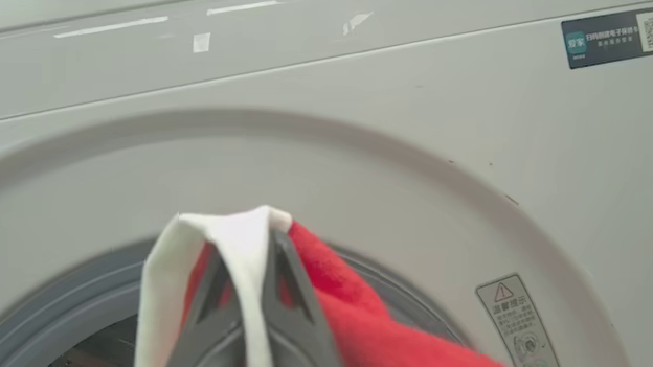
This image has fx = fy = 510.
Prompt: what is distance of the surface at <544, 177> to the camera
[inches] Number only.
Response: 10.9

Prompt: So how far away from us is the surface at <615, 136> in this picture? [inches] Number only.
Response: 11.2

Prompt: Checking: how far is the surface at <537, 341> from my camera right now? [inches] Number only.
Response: 11.7

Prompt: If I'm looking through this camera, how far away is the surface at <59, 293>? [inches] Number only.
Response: 8.7

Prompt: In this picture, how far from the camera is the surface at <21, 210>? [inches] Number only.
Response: 8.5

